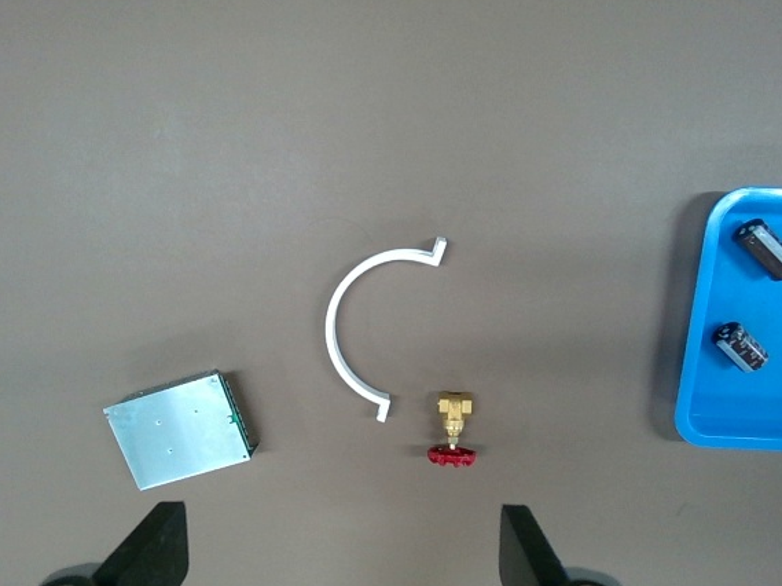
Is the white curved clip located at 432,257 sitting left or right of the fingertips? right
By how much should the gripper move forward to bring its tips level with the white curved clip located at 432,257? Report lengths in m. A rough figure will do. 0.37
